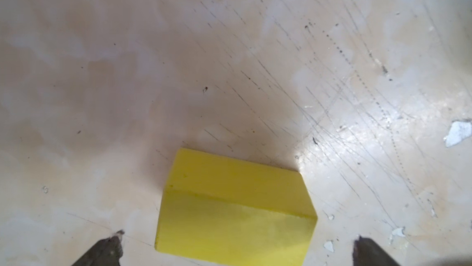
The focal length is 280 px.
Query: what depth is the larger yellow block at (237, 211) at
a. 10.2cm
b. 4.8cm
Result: a.
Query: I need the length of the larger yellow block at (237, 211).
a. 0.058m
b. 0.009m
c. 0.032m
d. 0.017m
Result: a.
